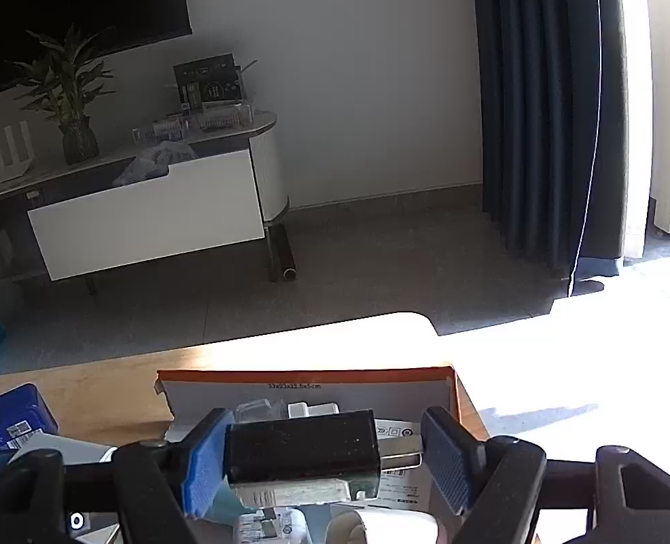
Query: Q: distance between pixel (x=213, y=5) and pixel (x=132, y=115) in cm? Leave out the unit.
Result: 44
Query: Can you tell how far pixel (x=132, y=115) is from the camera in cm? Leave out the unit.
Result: 150
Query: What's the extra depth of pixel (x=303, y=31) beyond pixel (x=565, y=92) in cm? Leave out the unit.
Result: 38
